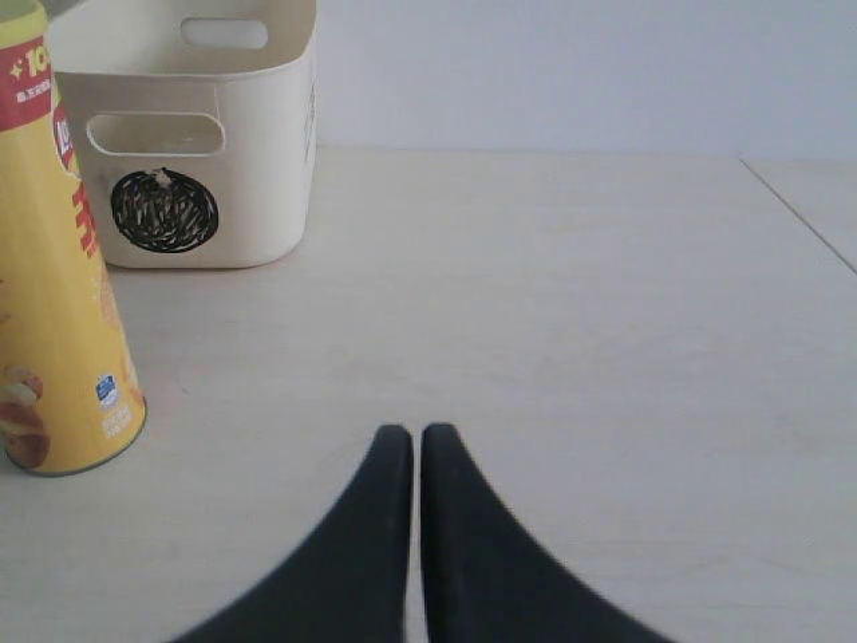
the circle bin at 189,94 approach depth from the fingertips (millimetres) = 305
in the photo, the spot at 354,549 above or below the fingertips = below
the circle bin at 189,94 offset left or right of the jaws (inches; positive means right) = -5.3
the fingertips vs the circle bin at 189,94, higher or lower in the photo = lower
